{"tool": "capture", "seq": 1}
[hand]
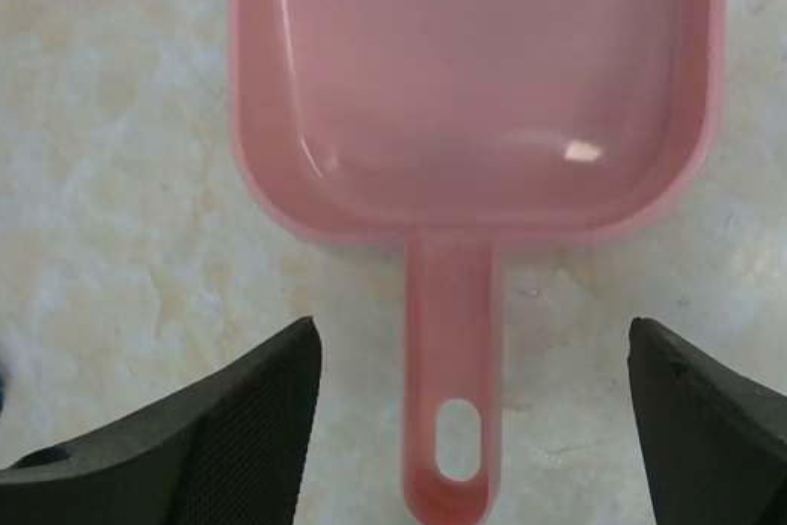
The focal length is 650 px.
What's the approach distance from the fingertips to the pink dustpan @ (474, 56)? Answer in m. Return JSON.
{"result_m": 0.09}
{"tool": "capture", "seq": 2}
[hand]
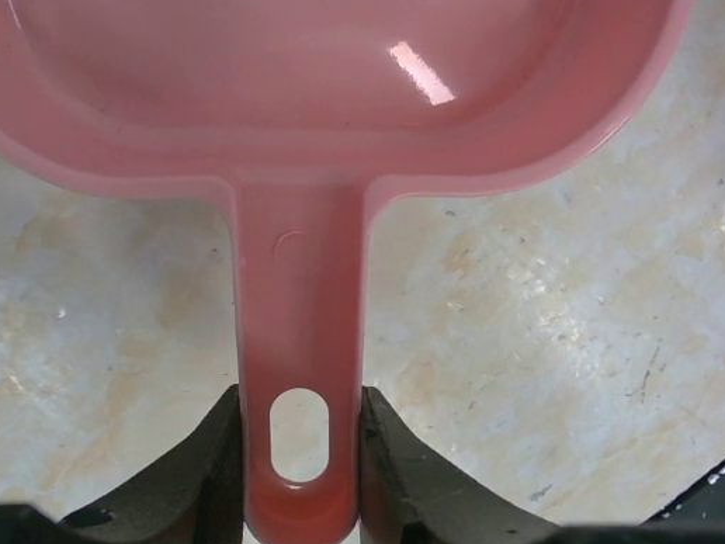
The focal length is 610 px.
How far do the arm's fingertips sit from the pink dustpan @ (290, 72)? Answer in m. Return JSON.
{"result_m": 0.08}
